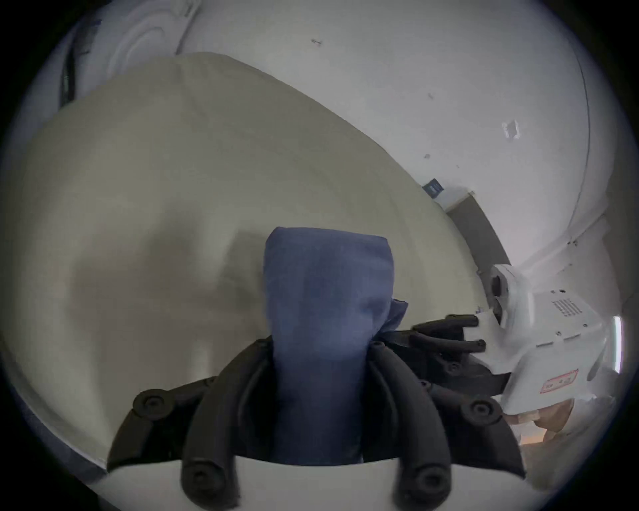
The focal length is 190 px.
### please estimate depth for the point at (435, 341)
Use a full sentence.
Seen from the camera, the point at (435, 341) lies at a depth of 11.5 cm.

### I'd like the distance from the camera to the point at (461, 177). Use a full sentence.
Measured from the camera, the point at (461, 177) is 116.1 cm away.

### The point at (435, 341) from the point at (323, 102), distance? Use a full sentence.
The real-world distance between the point at (435, 341) and the point at (323, 102) is approximately 109.5 cm.

